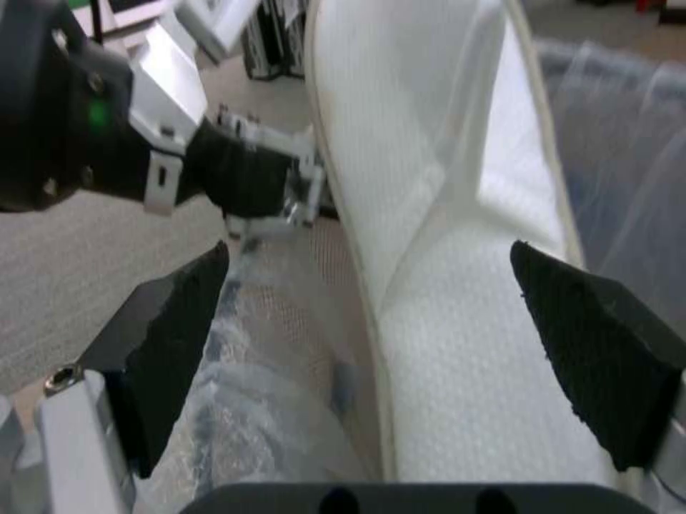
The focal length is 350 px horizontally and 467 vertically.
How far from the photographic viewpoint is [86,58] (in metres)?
0.14

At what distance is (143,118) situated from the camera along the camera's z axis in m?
0.15

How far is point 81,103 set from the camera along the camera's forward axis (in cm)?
14.7

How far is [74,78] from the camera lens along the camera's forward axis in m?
0.14

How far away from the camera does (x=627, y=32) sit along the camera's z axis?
47.09 inches

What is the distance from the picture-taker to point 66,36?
0.14m

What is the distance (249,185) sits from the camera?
0.17 meters

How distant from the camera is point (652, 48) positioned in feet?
3.51
